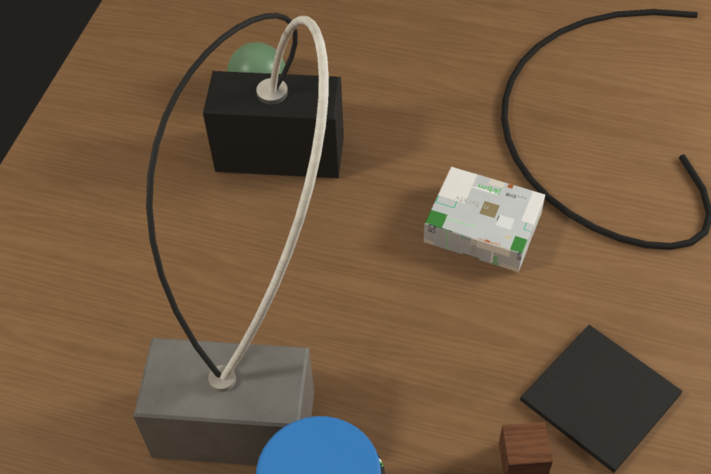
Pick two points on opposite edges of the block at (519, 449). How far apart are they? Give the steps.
Physical size ≈ 3.6 cm
Endpoints: (500, 451), (549, 447)
Size in pixels = √((549 - 500)² + (451 - 447)²) = 49 px
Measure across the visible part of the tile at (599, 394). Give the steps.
Physical size ≈ 8.9 cm
Endpoints: (555, 360), (648, 432)
Size in pixels = √((648 - 555)² + (432 - 360)²) = 118 px
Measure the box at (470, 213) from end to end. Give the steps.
Physical size ≈ 8.8 cm
Endpoints: (434, 202), (532, 233)
Size in pixels = √((532 - 434)² + (233 - 202)²) = 103 px
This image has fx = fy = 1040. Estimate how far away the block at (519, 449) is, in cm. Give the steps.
Distance from the camera = focal length · physical size / size in pixels = 1040 · 3.6 / 49 = 76.4 cm
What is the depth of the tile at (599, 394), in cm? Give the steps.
Distance from the camera = focal length · physical size / size in pixels = 1040 · 8.9 / 118 = 78.4 cm
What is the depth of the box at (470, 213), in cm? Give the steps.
Distance from the camera = focal length · physical size / size in pixels = 1040 · 8.8 / 103 = 88.9 cm
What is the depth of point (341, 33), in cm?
106.9
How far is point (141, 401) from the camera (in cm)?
74.5
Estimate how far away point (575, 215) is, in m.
0.918
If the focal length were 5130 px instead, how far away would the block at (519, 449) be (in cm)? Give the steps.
Distance from the camera = focal length · physical size / size in pixels = 5130 · 3.6 / 49 = 376.9 cm
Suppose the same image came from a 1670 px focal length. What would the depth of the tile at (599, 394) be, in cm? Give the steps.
Distance from the camera = focal length · physical size / size in pixels = 1670 · 8.9 / 118 = 126.0 cm
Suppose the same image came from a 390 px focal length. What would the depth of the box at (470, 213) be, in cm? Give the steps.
Distance from the camera = focal length · physical size / size in pixels = 390 · 8.8 / 103 = 33.3 cm
